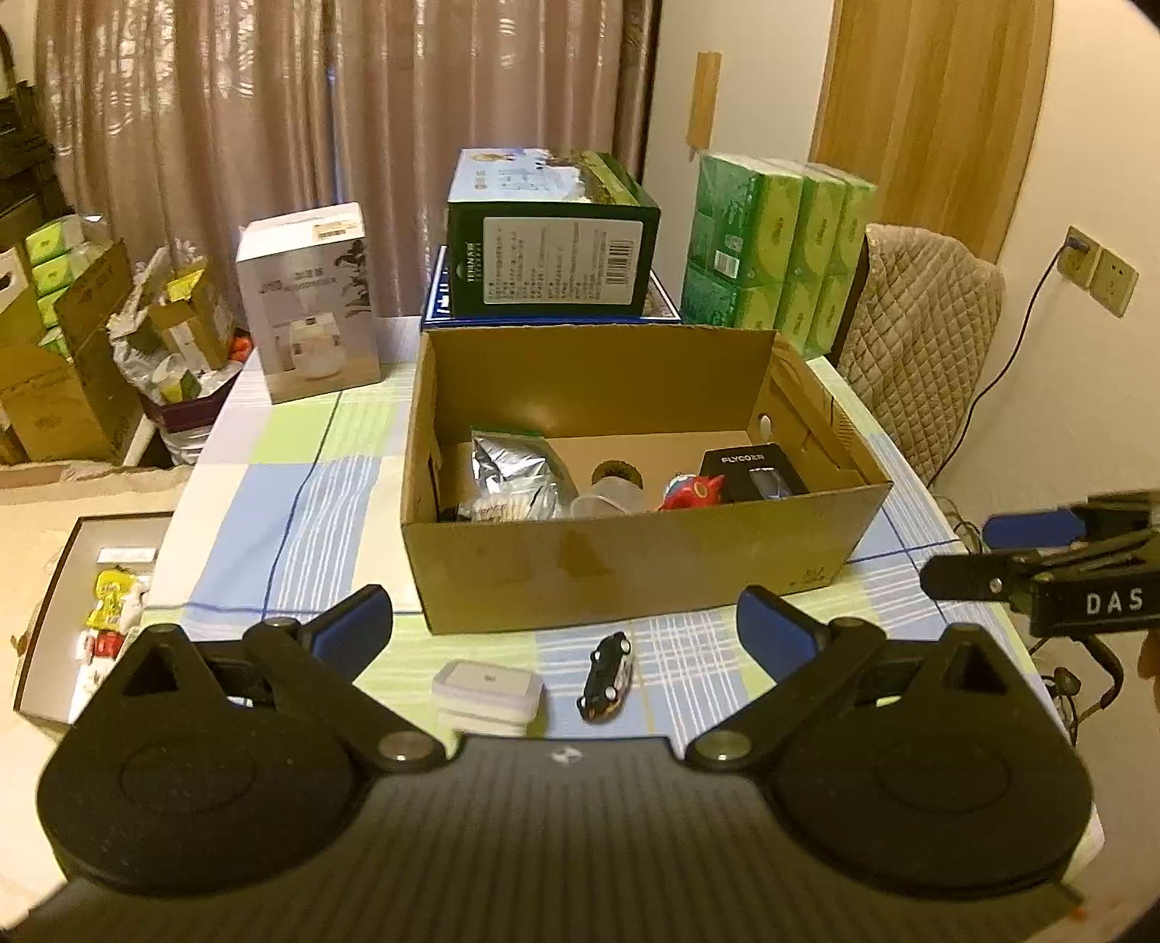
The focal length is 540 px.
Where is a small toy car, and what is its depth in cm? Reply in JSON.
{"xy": [606, 675], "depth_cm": 33.8}
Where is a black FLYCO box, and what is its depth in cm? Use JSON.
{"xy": [755, 472], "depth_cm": 45.7}
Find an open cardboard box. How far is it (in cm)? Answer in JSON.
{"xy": [639, 574], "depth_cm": 34.8}
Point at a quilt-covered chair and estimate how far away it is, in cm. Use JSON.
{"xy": [921, 342], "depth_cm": 77.5}
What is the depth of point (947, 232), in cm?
70.0
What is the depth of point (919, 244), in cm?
67.3
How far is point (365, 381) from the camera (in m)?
0.580
